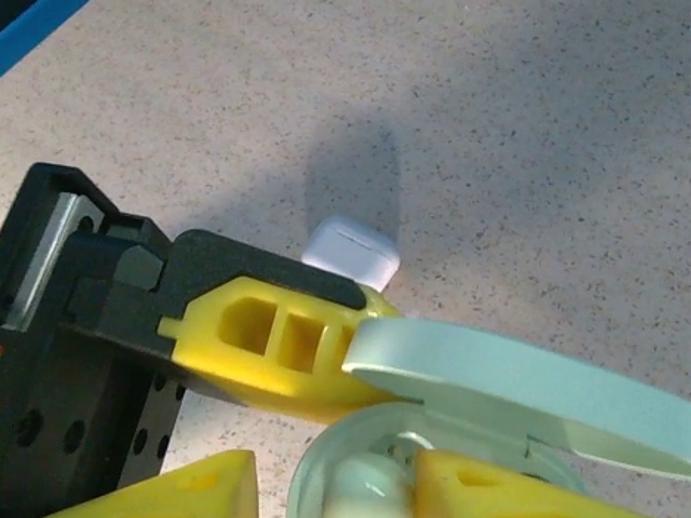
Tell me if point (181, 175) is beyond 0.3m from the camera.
Yes
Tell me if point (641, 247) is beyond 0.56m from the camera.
No
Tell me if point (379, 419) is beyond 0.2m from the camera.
No
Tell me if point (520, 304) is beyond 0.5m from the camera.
No
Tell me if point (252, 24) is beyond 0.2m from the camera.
Yes
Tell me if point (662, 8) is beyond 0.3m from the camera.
Yes
